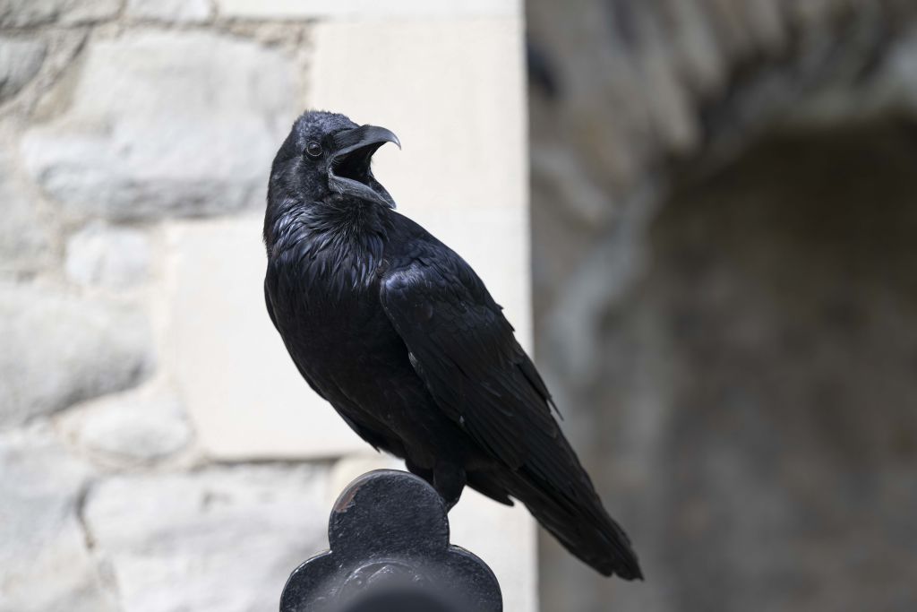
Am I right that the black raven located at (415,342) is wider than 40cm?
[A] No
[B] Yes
A
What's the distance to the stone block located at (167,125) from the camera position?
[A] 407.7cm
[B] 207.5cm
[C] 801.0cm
B
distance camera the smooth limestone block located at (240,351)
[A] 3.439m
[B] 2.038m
B
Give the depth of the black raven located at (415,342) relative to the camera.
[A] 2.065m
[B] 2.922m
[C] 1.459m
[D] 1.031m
C
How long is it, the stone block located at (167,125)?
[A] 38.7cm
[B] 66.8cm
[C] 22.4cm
A
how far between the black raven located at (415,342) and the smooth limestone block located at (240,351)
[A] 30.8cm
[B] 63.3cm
B
